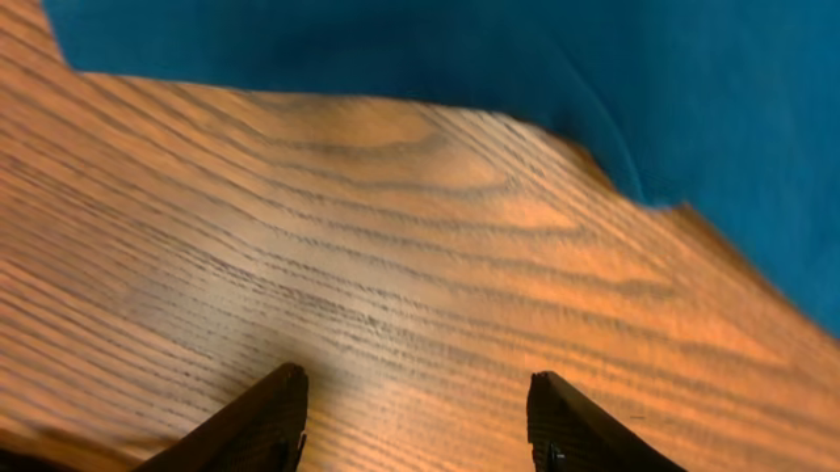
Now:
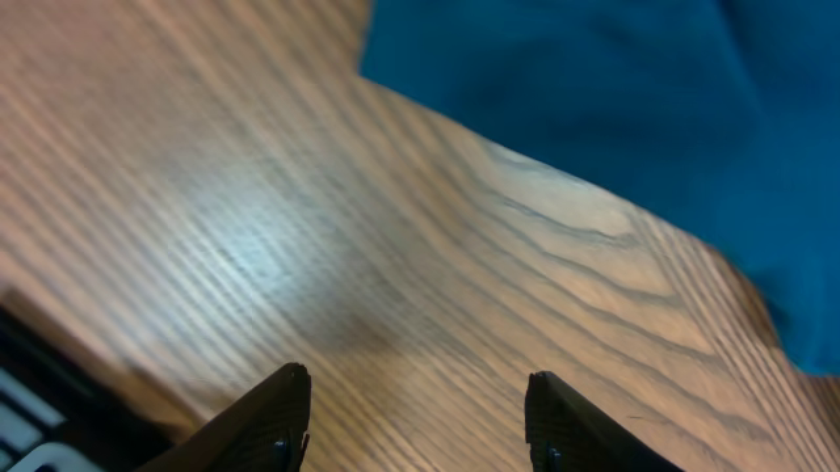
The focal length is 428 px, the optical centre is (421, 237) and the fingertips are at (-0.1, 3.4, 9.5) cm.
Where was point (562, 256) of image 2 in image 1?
[378, 181]
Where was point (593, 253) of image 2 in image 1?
[407, 166]
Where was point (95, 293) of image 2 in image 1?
out of view
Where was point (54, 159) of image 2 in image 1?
out of view
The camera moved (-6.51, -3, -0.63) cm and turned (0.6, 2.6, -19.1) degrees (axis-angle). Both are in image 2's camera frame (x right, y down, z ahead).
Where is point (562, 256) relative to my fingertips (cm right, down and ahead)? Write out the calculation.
Match in image 1: (378, 181)
Lens distortion: small
Corrected for the turn = (378, 181) rotated by (-0.6, -2.6, 19.1) degrees = (379, 171)
Disparity in x = 379 - 562 = -183 px
Pixels from centre = 379 - 421 = -42 px
Depth = (focal length · move right - pixels from centre · move ahead) / disparity = (428 · (-6.51) - (-42) · (-0.63)) / (-183) = (-2786.28 - 26.46) / (-183) = -2812.74 / (-183) = 15.4 cm
Right of the camera = (x - centre x) · depth / focal length = (562 - 421) · 15.4 / 428 = 5.1 cm
Down from the camera = (y - centre y) · depth / focal length = (256 - 237) · 15.4 / 428 = 0.7 cm
Offset = (right, down, depth) - fingertips = (5.1, 0.7, 15.4) - (-0.1, 3.4, 9.5) = (5.2, -2.7, 5.9) cm
Is that point where the fingertips would close? no
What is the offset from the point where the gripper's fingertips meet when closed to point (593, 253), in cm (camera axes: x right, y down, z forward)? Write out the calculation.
Match in image 1: (407, 166)
Lens distortion: small
Corrected for the turn = (407, 166) rotated by (-0.6, -2.6, 19.1) degrees = (411, 167)
Disparity in x = 411 - 593 = -182 px
Pixels from centre = 411 - 421 = -10 px
Depth = (focal length · move right - pixels from centre · move ahead) / disparity = (428 · (-6.51) - (-10) · (-0.63)) / (-182) = (-2786.28 - 6.3) / (-182) = -2792.58 / (-182) = 15.3 cm
Right of the camera = (x - centre x) · depth / focal length = (593 - 421) · 15.3 / 428 = 6.1 cm
Down from the camera = (y - centre y) · depth / focal length = (253 - 237) · 15.3 / 428 = 0.6 cm
Offset = (right, down, depth) - fingertips = (6.1, 0.6, 15.3) - (-0.1, 3.4, 9.5) = (6.2, -2.8, 5.8) cm
Is that point where the fingertips would close? no
